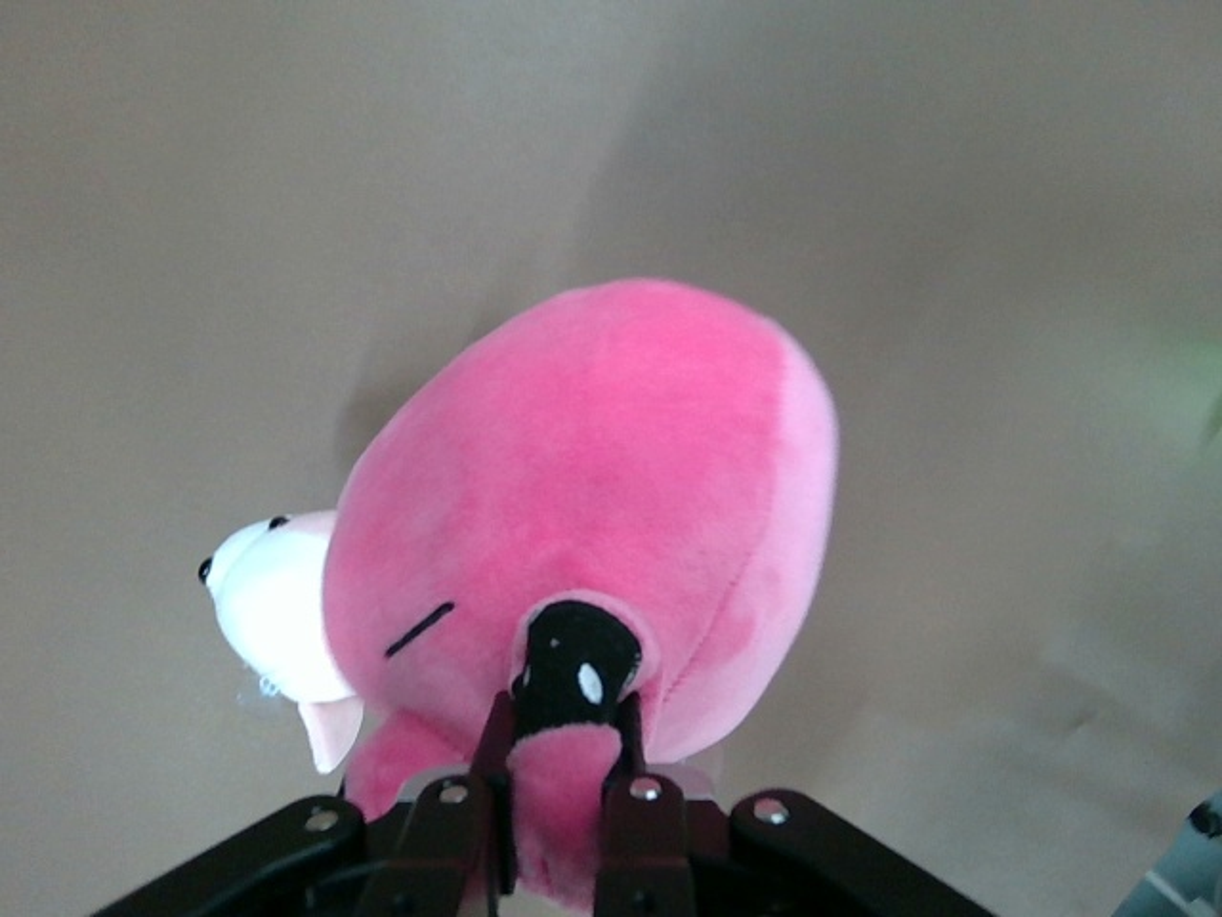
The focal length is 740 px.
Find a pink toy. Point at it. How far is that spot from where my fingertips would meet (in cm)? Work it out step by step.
Where the fingertips would meet: pixel (566, 730), depth: about 16.4 cm
Pink toy: pixel (587, 520), depth: about 16.5 cm
Ahead = object depth - fingertip depth = 16.5 - 16.4 = 0.1 cm
Right of the fingertips: about 0.5 cm
Down from the fingertips: about -4.7 cm
Total distance = sqrt(ahead^2 + right^2 + down^2) = sqrt(0.1^2 + 0.5^2 + (-4.7)^2) = 4.7 cm
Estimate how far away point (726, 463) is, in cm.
17.5
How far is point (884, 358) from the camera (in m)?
0.528
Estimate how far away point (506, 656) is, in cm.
15.8
